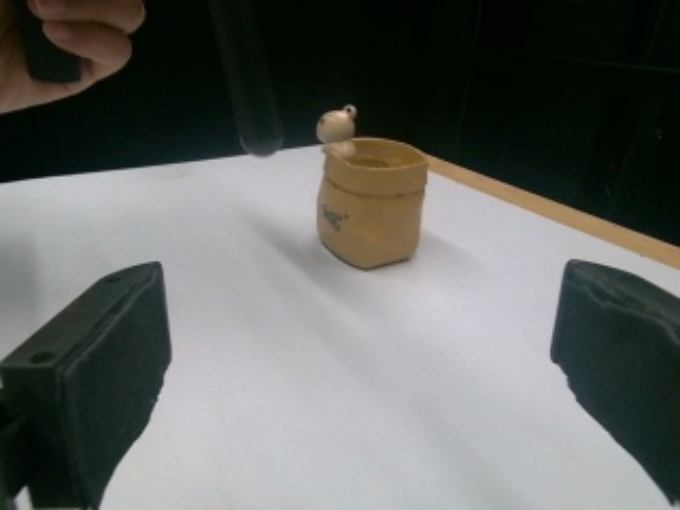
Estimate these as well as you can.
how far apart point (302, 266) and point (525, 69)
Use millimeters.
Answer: Best guess: 1231 millimeters.
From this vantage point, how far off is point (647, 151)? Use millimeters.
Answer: 1321 millimeters from the camera.
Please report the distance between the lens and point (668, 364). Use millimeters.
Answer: That's 71 millimeters.
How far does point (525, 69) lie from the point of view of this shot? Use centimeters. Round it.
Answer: About 131 centimeters from the camera.
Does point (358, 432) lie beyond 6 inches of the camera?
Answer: Yep
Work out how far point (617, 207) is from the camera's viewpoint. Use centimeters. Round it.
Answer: Close to 141 centimeters.
